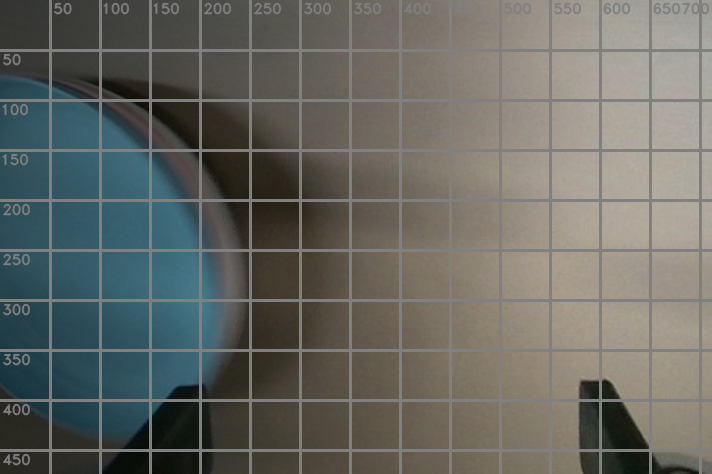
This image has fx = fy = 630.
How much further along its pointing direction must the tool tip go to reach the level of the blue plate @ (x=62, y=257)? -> ~20.3 centimetres.
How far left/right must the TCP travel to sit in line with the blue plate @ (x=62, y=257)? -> Left by 20.8 centimetres.
